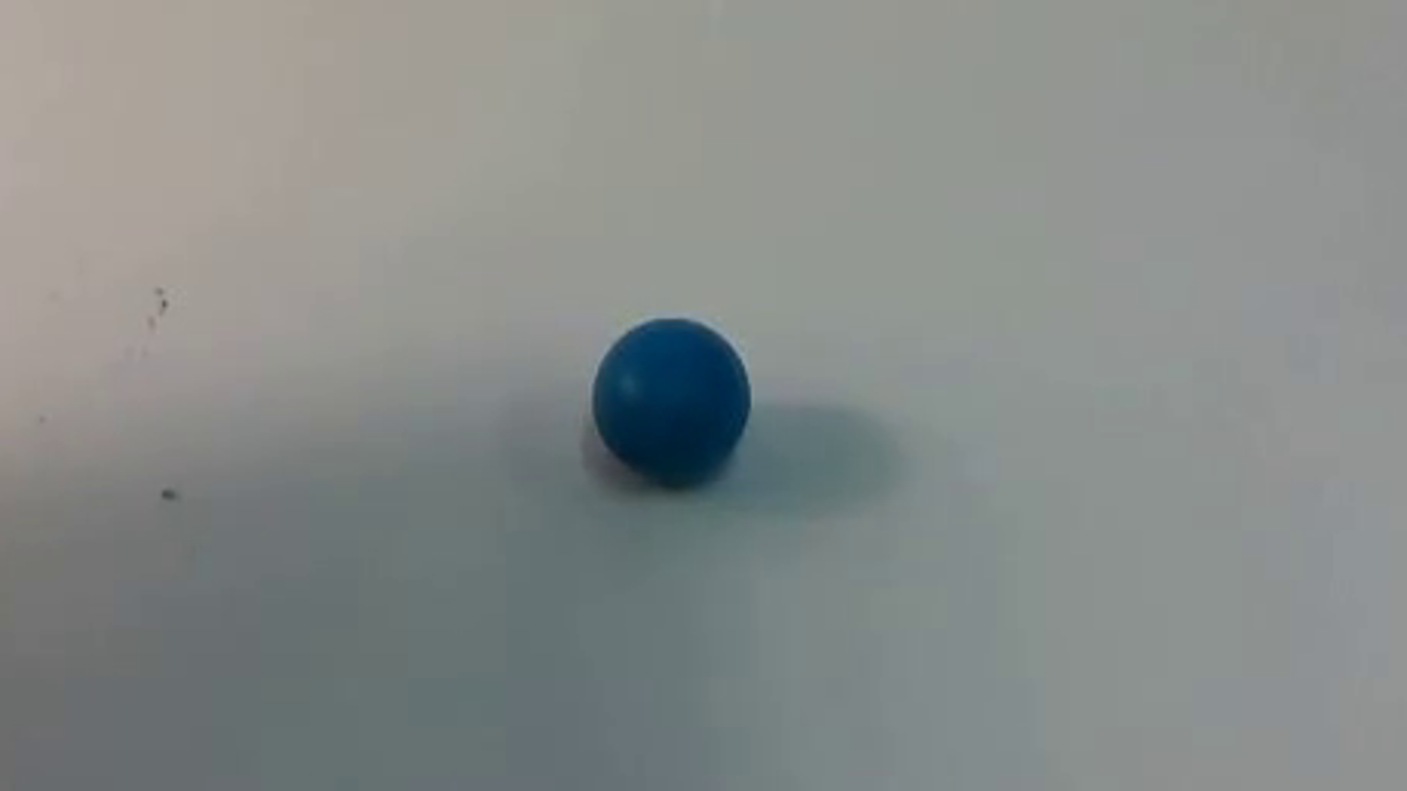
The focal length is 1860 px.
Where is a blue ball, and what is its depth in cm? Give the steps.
Location: (666, 403)
Opposite edges: (671, 320), (671, 489)
Apparent size = 489 − 320 = 169 px
Real size ≈ 4.3 cm
Distance from the camera = focal length × real size / apparent size = 1860 × 4.3 / 169 = 47.3 cm
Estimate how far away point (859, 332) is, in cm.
53.6
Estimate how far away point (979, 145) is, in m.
0.59
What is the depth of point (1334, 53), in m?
0.62
